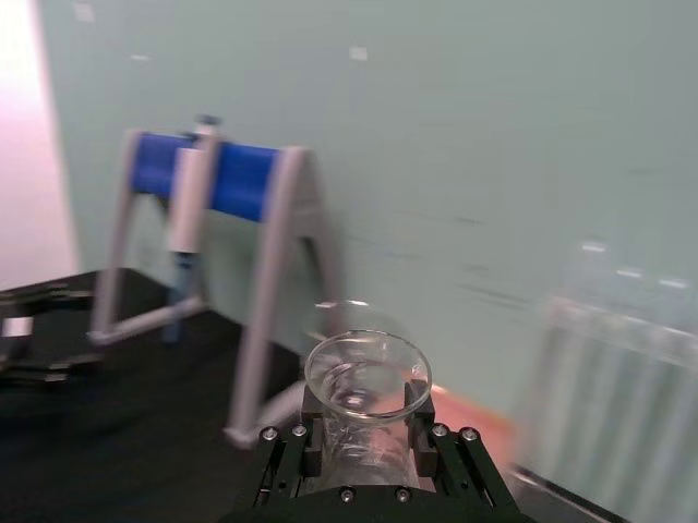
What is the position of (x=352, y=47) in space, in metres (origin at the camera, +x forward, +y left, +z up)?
(0.417, -0.006, 0.209)

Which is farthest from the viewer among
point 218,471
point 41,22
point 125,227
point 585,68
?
point 41,22

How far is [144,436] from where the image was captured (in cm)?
40.9

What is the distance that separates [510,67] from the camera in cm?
33.0

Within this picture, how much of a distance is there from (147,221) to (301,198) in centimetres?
49.9

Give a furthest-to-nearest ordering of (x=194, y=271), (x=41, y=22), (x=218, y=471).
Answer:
(x=41, y=22), (x=194, y=271), (x=218, y=471)

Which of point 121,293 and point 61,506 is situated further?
point 121,293

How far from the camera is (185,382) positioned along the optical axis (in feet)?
1.62

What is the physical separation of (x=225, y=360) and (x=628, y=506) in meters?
0.44

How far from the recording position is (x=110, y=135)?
2.534ft

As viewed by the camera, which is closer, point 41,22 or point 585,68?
point 585,68

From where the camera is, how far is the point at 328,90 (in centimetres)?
44.7

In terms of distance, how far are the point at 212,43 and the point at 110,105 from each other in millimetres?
314

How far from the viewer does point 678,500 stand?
1.057ft

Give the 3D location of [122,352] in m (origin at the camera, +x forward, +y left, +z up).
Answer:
(0.544, 0.285, -0.116)

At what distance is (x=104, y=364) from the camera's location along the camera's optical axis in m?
0.52

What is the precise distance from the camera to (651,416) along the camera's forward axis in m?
0.32

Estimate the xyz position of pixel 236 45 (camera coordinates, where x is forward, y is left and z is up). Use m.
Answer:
(0.520, 0.134, 0.264)

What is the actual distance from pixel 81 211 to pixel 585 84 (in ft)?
3.23

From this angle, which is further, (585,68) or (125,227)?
(125,227)

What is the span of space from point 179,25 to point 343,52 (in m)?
0.30

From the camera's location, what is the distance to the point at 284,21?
0.47 m

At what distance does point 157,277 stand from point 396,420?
2.431ft
